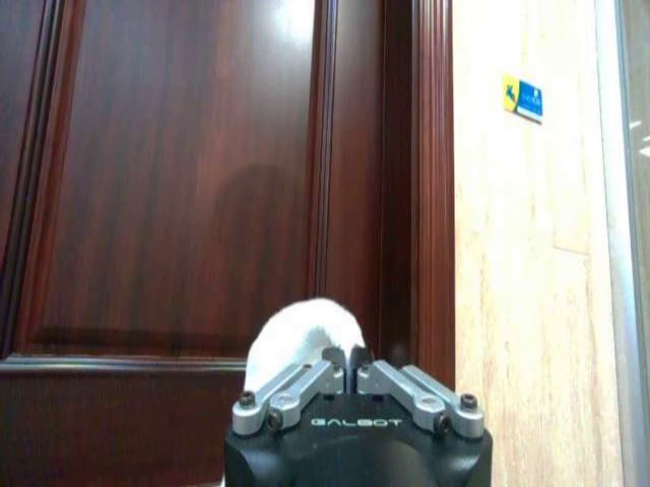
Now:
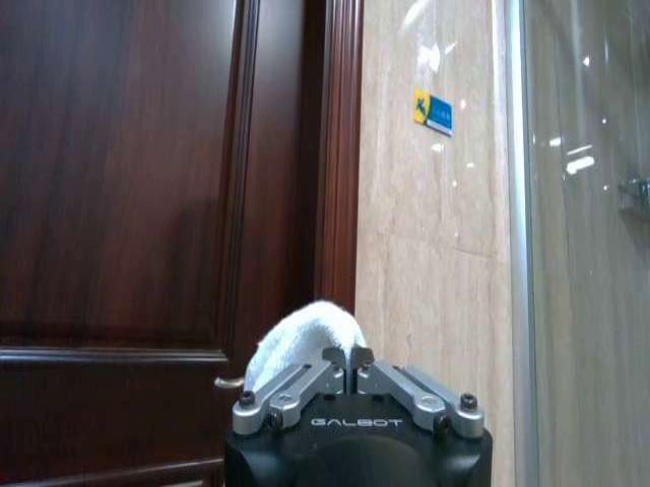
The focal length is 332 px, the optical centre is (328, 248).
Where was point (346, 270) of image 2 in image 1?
[445, 272]
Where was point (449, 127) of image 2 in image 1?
[539, 113]
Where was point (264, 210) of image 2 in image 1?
[349, 210]
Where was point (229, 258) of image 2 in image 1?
[316, 261]
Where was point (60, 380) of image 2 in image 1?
[161, 390]
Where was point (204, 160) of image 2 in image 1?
[289, 160]
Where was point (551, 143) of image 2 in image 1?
out of view
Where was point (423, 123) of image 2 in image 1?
[513, 110]
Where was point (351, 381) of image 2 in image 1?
moved
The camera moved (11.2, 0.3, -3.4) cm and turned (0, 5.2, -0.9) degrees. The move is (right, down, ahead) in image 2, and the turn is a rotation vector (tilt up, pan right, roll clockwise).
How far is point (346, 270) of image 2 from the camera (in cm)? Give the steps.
Same point in image 1: (445, 272)
Lens distortion: small
Without the rotation = (445, 272) rotated by (0, -5.2, 0.9) degrees = (412, 273)
Disparity in x = 412 - 346 = 66 px
Pixels from centre = 412 - 328 = 84 px
Depth = (focal length * move right - pixels from centre * move ahead) / disparity = (332 * 11.2 - 84 * (-3.4)) / 66 = (3718.4 - (-285.6)) / 66 = 4004 / 66 = 60.7 cm
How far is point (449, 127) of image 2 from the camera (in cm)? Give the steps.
Same point in image 1: (539, 113)
Lens distortion: small, but non-square pixels can throw off triangulation
Estimated depth ~ 80.1 cm
